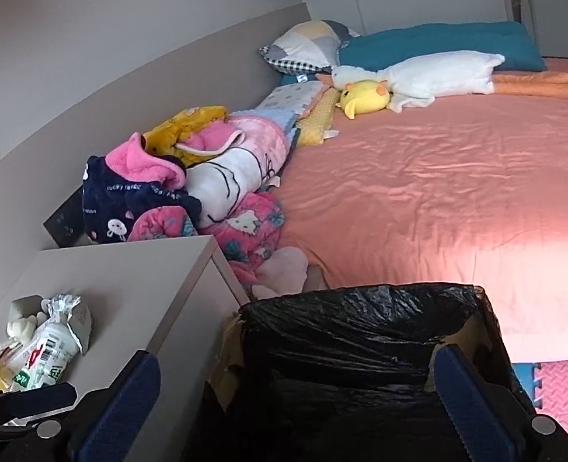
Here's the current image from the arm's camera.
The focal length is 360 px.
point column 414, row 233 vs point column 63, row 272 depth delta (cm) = 23.4
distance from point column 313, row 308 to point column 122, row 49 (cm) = 94.3
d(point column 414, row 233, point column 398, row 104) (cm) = 75.8
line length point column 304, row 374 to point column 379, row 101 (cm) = 114.3
